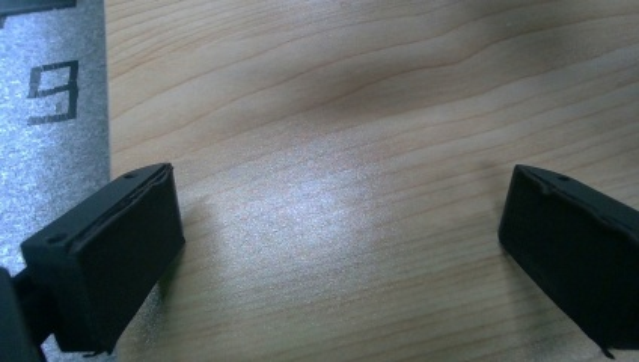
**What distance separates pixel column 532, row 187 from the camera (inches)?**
3.0 in.

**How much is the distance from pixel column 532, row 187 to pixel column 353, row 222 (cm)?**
4.9 cm.

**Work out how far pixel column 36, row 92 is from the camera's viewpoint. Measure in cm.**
85.5 cm.

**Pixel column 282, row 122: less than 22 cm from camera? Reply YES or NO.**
YES.

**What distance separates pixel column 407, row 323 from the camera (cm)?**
9.3 cm.

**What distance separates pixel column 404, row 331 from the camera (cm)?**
9.2 cm.

